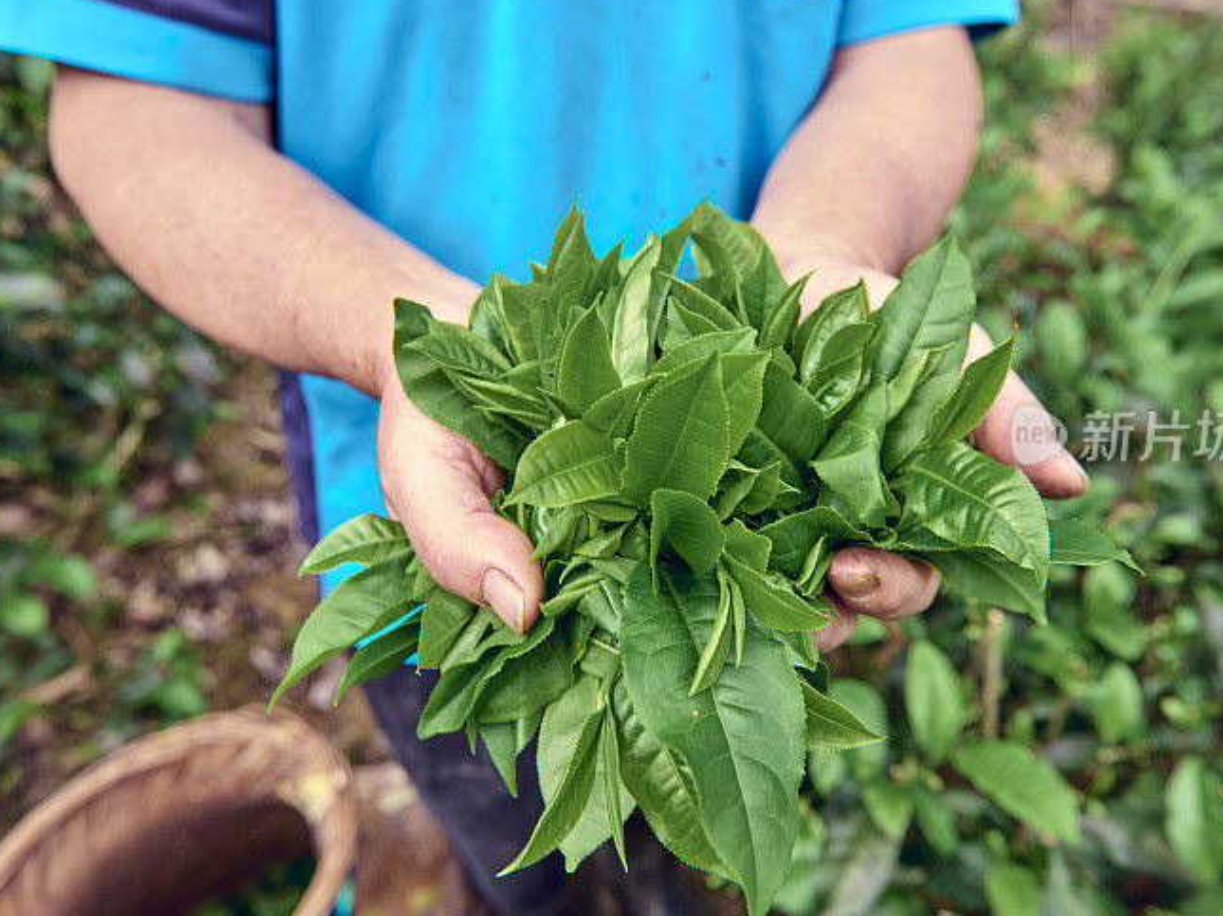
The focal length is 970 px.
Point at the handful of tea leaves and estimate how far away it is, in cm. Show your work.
Position in the image: (689, 524)
Edge pixels: (421, 734), (967, 291)
Size in pixels = √((967 - 421)² + (734 - 291)²) = 703 px
True size ≈ 19.0 cm
Distance = focal length × true size / size in pixels = 970 × 19.0 / 703 = 26.2 cm
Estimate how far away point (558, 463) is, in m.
0.247
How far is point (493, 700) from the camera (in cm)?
26.2
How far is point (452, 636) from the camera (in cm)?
26.7
